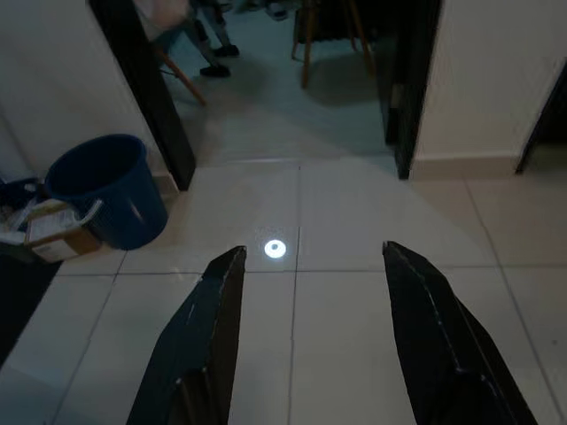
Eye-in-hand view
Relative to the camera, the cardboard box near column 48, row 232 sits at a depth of 102.0 centimeters.
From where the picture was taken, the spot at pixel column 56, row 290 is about 102.4 centimeters away.
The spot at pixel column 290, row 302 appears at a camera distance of 90.0 centimeters.
